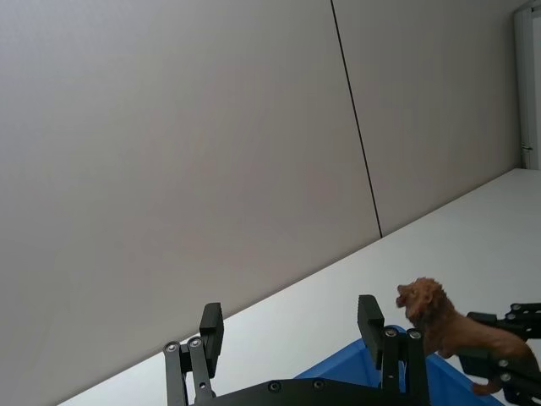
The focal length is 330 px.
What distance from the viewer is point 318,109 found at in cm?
58.1

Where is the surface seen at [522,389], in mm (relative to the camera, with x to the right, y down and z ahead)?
(140, 107, 185)

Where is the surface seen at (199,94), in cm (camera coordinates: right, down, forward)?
(-10.8, -15.6, 49.8)

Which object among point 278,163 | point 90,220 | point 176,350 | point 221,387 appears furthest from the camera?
point 278,163

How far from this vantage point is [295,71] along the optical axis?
0.552 meters

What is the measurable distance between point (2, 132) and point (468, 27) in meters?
0.831

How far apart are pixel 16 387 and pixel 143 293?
20.4 centimetres

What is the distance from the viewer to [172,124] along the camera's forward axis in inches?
19.27

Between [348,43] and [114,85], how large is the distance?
392 mm

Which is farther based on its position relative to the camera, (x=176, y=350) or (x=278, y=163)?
(x=278, y=163)

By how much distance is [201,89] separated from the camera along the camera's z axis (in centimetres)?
49.8

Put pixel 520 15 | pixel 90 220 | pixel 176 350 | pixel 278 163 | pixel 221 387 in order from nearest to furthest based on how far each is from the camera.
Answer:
1. pixel 176 350
2. pixel 221 387
3. pixel 90 220
4. pixel 278 163
5. pixel 520 15

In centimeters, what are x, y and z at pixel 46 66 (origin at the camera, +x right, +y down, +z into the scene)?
(-28.5, -16.7, 41.8)

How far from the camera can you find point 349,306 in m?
0.518

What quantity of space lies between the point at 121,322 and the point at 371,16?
663 mm

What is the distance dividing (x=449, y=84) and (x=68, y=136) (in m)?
0.703

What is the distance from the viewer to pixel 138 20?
45.1cm

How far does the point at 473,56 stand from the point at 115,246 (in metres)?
0.784

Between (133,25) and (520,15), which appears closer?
(133,25)

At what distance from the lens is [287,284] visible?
0.617 m

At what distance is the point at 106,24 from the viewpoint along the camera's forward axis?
437mm

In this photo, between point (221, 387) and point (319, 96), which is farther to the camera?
point (319, 96)

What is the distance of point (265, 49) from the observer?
0.527 metres
